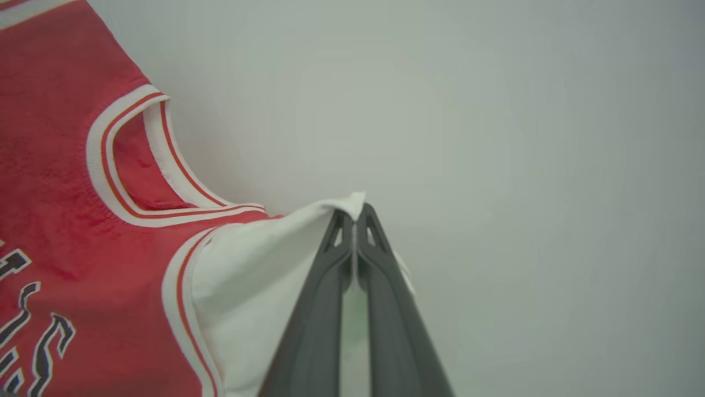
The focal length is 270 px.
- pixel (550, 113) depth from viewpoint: 8 inches
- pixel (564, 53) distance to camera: 8 inches
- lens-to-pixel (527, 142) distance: 9 inches
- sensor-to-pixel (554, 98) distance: 8 inches
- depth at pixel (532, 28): 8 inches
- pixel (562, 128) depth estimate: 8 inches
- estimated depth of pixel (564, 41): 8 inches
